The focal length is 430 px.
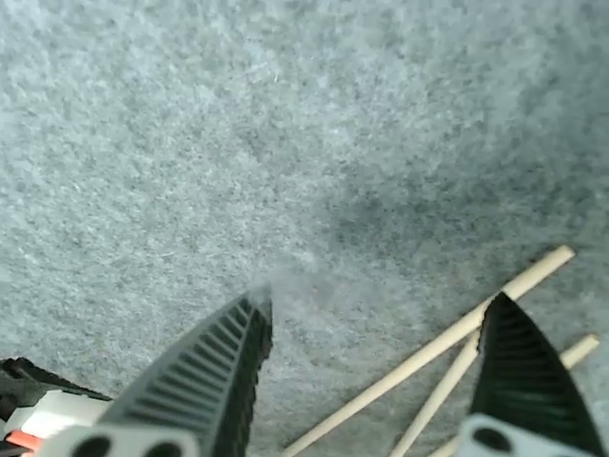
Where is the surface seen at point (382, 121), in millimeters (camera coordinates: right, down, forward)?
(22, -30, 118)

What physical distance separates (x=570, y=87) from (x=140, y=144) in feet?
0.390

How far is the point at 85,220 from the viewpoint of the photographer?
0.500 feet

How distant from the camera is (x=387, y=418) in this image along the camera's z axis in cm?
21.1

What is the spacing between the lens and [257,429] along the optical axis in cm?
23.2

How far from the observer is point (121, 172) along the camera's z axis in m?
0.138

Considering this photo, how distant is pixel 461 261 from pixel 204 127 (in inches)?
3.69

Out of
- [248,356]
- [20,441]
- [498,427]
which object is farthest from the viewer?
[20,441]

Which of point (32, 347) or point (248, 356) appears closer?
point (248, 356)

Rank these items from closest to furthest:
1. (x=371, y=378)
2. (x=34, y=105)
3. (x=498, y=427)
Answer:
(x=498, y=427)
(x=34, y=105)
(x=371, y=378)

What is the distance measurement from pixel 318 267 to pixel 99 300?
9.4 cm

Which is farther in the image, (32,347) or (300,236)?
(32,347)

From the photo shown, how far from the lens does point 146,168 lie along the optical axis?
136 millimetres

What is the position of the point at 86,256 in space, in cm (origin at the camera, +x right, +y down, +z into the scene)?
(-8.2, 1.0, 16.3)

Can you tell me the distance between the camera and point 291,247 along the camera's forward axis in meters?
0.149

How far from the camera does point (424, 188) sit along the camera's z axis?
0.129 metres

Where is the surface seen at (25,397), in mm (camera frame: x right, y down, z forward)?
(-154, 92, 237)

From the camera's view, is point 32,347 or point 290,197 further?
point 32,347

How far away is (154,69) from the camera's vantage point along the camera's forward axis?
11.6 cm

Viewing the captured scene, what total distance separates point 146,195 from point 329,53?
0.075 metres

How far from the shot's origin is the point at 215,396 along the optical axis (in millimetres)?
87

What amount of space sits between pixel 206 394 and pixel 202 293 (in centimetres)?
8.4

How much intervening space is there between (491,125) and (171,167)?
0.094 m
